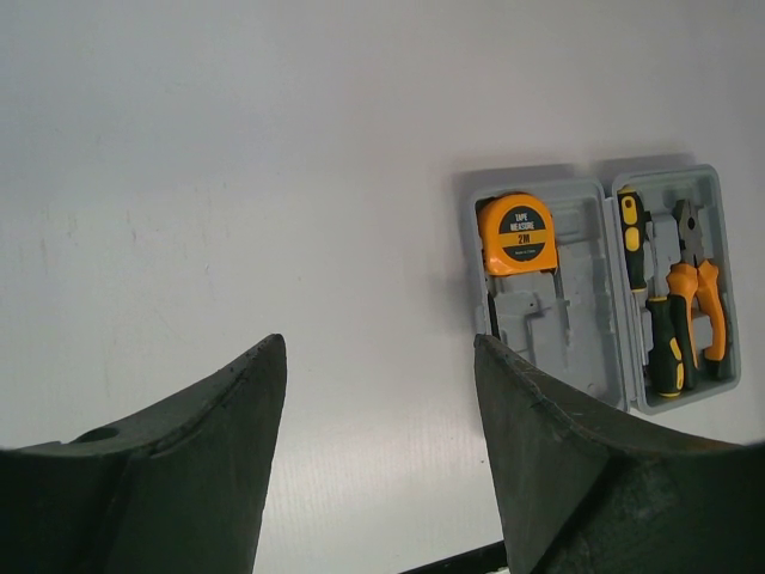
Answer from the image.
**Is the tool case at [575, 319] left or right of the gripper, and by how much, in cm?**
15.4 cm right

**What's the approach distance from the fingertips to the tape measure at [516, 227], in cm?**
about 16.8 cm

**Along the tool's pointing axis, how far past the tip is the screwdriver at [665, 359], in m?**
about 0.119 m

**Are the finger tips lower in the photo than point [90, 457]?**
no

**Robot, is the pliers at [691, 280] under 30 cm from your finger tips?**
no

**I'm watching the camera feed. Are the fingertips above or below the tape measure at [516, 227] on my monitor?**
below

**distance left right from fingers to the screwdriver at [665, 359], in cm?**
23.7 cm right

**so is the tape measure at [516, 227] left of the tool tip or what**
no

